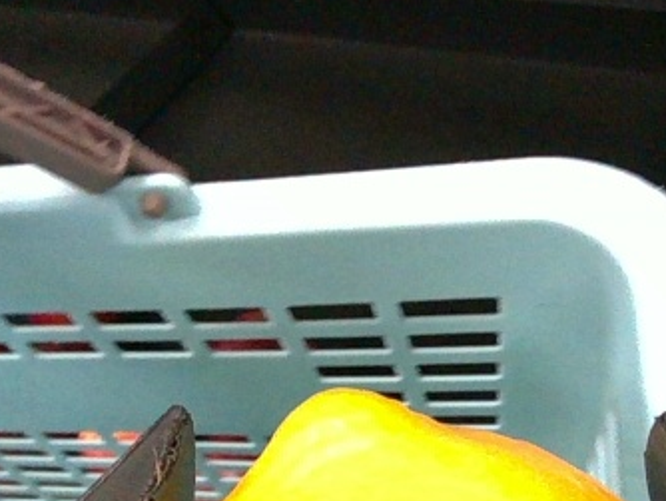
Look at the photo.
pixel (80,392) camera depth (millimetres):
274
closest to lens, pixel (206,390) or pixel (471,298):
pixel (471,298)
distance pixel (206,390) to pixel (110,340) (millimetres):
35
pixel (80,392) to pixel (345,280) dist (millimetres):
122
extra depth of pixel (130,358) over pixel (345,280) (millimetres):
48
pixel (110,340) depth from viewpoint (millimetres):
243
